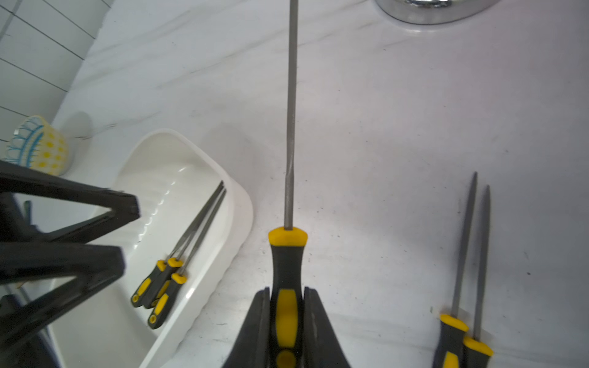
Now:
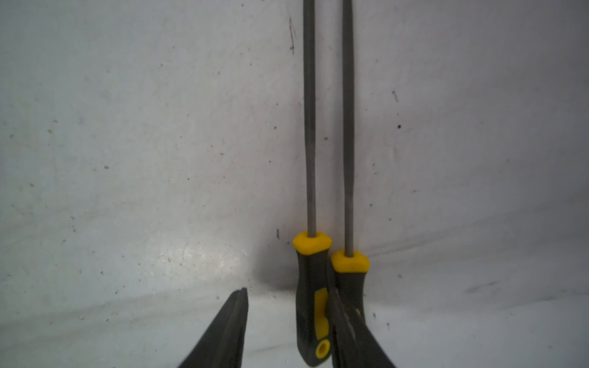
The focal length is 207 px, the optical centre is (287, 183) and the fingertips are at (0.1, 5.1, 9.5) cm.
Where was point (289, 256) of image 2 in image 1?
[436, 327]
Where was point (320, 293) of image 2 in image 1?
[451, 355]
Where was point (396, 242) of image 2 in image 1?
[523, 352]
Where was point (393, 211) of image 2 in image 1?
[521, 327]
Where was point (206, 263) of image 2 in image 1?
[378, 309]
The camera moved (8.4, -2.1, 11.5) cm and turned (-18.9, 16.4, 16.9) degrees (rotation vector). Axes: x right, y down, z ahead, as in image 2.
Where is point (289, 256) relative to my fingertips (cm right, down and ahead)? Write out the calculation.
Same point in image 1: (436, 327)
Lens distortion: small
With the camera's turn undone = (436, 327) rotated by (18.9, -16.4, -16.9) degrees = (366, 202)
Parallax in x = 366 - 289 = 77 px
Pixels from centre = 366 - 287 = 79 px
Depth = (focal length * move right - pixels from centre * move ahead) / parallax = (207 * 8.4 - 79 * 11.5) / 77 = (1738.8 - 908.5) / 77 = 830.3 / 77 = 10.8 cm
Right of the camera ≈ 0.1 cm
Down from the camera ≈ 3.5 cm
Offset = (right, down, depth) - fingertips = (0.1, 3.5, 10.8) - (0.1, 5.1, 9.5) = (0.0, -1.6, 1.3) cm
Between the fingers? no
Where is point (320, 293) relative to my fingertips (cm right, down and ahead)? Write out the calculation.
Same point in image 1: (451, 355)
Lens distortion: small, but non-square pixels can throw off triangulation
Depth ≈ 9.7 cm
Right of the camera ≈ 1.6 cm
Down from the camera ≈ 4.8 cm
Offset = (right, down, depth) - fingertips = (1.6, 4.8, 9.7) - (0.1, 5.1, 9.5) = (1.5, -0.3, 0.2) cm
Between the fingers? yes
